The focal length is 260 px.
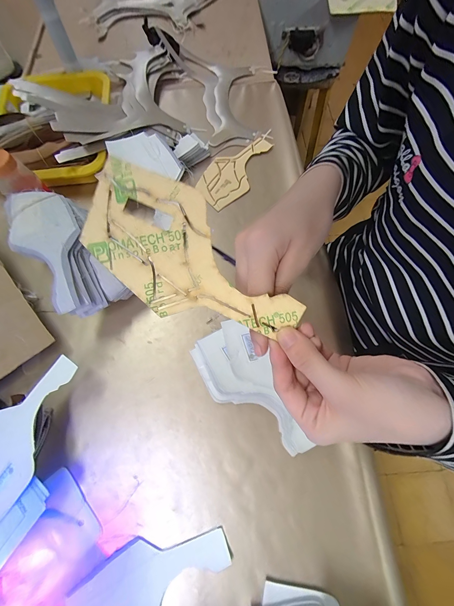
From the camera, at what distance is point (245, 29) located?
60.0 centimetres

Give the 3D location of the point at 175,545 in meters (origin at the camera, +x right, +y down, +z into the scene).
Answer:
(-0.056, 0.260, 0.279)

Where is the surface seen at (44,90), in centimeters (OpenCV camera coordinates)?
(-28.1, -32.7, 40.1)

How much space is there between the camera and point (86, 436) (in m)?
0.313

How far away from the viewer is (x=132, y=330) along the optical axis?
35.7cm

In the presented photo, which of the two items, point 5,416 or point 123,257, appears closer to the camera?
point 123,257

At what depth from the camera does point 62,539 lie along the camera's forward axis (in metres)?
0.275

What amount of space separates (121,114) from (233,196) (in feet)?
0.798

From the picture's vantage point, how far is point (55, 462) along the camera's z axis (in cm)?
30.3

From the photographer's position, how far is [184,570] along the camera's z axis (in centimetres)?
27.2

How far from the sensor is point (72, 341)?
0.355 m

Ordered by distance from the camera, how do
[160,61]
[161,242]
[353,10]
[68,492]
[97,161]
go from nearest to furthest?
[161,242], [68,492], [97,161], [160,61], [353,10]

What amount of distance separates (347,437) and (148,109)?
0.589 metres

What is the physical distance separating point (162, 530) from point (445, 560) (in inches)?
42.02

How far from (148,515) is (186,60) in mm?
815

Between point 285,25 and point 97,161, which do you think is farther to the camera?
point 285,25

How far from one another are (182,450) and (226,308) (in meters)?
0.219

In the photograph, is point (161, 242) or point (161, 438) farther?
point (161, 438)

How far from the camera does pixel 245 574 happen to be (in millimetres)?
271

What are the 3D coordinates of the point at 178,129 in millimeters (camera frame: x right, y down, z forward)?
(-90, -321, 481)

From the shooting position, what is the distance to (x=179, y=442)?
12.37 inches

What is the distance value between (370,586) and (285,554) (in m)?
0.091

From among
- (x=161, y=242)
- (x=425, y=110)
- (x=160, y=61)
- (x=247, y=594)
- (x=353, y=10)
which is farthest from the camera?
(x=353, y=10)
